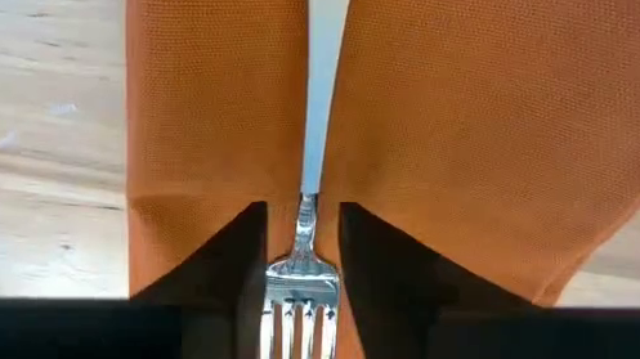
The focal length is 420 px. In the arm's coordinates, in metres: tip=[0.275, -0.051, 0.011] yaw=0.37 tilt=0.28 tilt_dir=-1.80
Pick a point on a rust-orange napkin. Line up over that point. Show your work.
Rust-orange napkin: at (213, 107)
Spot straight below the gripper: (306, 222)
Gap right in the picture ~ -0.023 m
Gap up in the picture ~ 0.032 m
Picture right, in the arm's axes = (cos(yaw), sin(yaw)) = (cos(0.37), sin(0.37)) = (0.932, 0.362)
Picture up, in the arm's axes = (-sin(yaw), cos(yaw)) = (-0.362, 0.932)
Move = gap right * picture right + gap up * picture up = -0.023 * (0.932, 0.362) + 0.032 * (-0.362, 0.932) = (-0.033, 0.021) m
Target = tip + move = (0.275, -0.051) + (-0.033, 0.021) = (0.242, -0.030) m
Length of the move = sqrt((-0.033)**2 + 0.021**2) = 0.039 m
Lined up before moving (within 0.02 m)? 0.039 >= 0.02, so no
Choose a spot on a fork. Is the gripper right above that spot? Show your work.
Fork: at (322, 67)
Spot straight below the gripper: (306, 222)
Gap right in the picture ~ 0.001 m
Gap up in the picture ~ 0.041 m
Picture right, in the arm's axes = (cos(yaw), sin(yaw)) = (cos(0.37), sin(0.37)) = (0.932, 0.362)
Picture up, in the arm's axes = (-sin(yaw), cos(yaw)) = (-0.362, 0.932)
Move = gap right * picture right + gap up * picture up = 0.001 * (0.932, 0.362) + 0.041 * (-0.362, 0.932) = (-0.014, 0.039) m
Target = tip + move = (0.275, -0.051) + (-0.014, 0.039) = (0.261, -0.012) m
Length of the move = sqrt((-0.014)**2 + 0.039**2) = 0.041 m
Lined up (within 0.02 m)? 0.041 >= 0.02, so no
